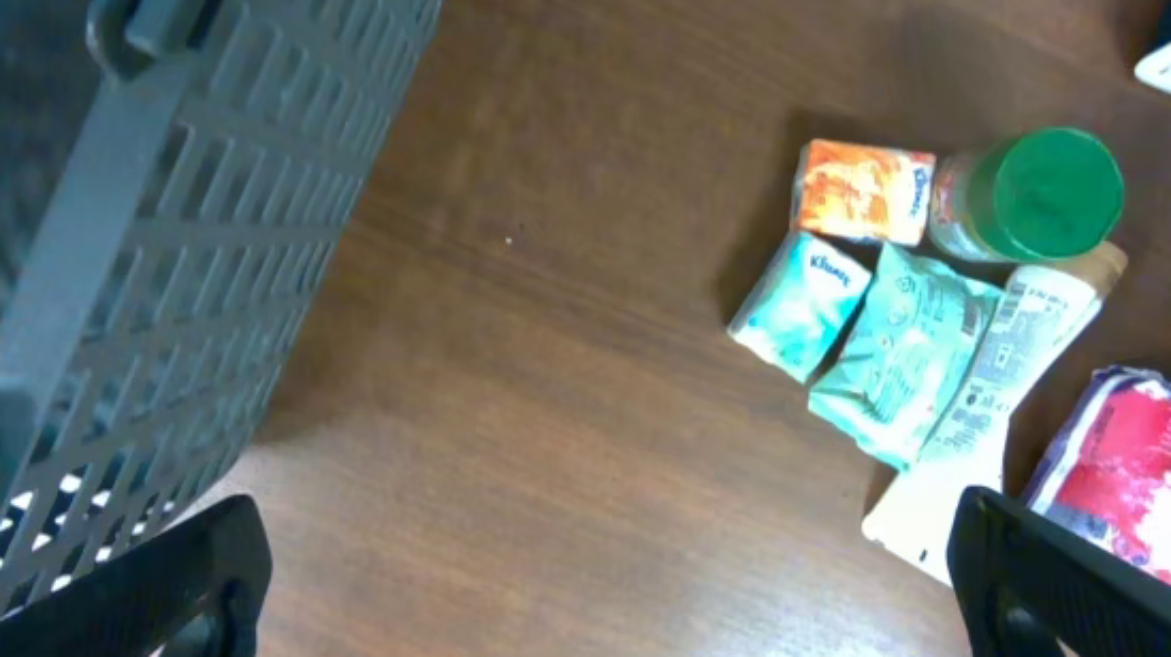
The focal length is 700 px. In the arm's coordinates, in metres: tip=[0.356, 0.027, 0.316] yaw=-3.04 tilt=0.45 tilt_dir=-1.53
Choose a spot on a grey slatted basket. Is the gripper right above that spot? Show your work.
Grey slatted basket: at (184, 199)
Where the gripper would land: (595, 335)
Gap right in the picture ≈ -0.122 m
Gap up in the picture ≈ 0.056 m
Picture right, in the arm's axes = (cos(yaw), sin(yaw)) = (cos(-3.04), sin(-3.04)) = (-0.995, -0.101)
Picture up, in the arm's axes = (-sin(yaw), cos(yaw)) = (0.101, -0.995)
Move = gap right * picture right + gap up * picture up = -0.122 * (-0.995, -0.101) + 0.056 * (0.101, -0.995) = (0.127, -0.043) m
New position = tip + move = (0.356, 0.027) + (0.127, -0.043) = (0.483, -0.016) m
Distance to move = sqrt(0.127^2 + (-0.043)^2) = 0.134 m
Lined up (within 0.02 m)? 0.134 >= 0.02, so no
